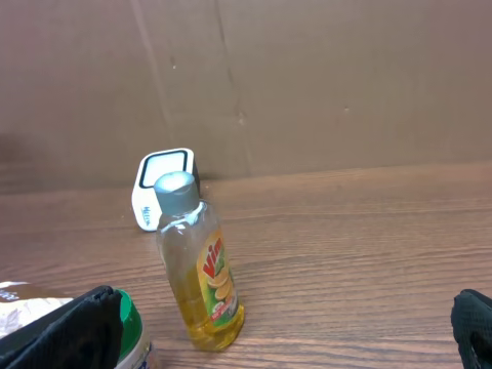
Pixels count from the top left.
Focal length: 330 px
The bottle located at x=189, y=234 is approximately 5 cm in width.
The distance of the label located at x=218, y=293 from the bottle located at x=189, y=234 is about 6 cm.
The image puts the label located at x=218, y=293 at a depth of 28 cm.
